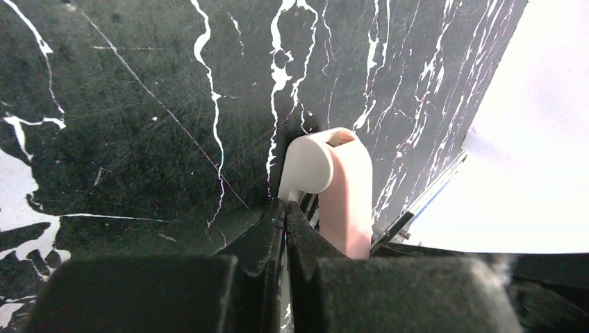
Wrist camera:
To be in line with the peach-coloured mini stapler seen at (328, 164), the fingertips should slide 0.018 m right.
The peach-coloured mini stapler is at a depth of 0.123 m.
